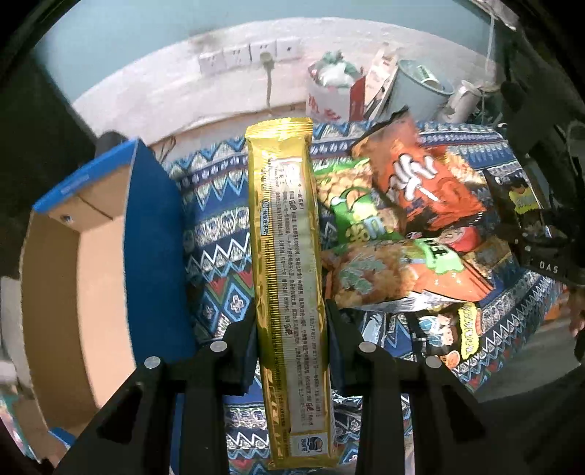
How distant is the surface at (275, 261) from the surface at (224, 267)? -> 14 centimeters
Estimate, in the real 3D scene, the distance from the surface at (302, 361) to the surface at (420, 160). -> 21 centimeters
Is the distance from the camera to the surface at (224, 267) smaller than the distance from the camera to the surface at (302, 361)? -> no
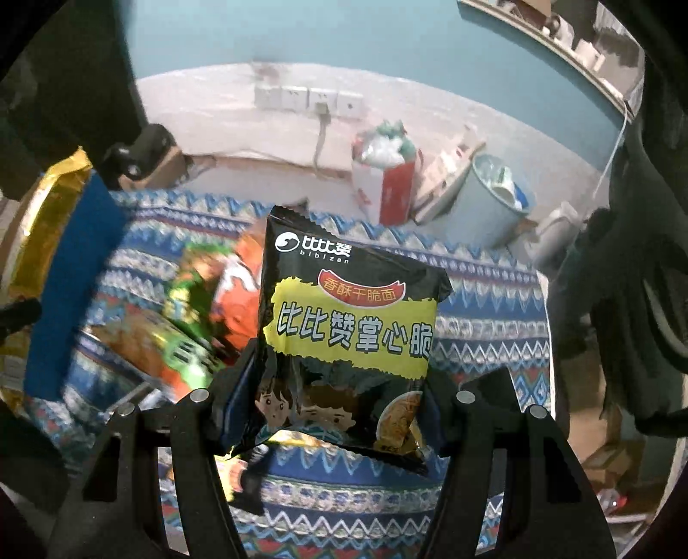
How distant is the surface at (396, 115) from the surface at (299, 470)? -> 83 centimeters
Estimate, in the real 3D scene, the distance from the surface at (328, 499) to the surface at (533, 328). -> 32 centimeters
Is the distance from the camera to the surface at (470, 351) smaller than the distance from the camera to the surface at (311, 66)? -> yes
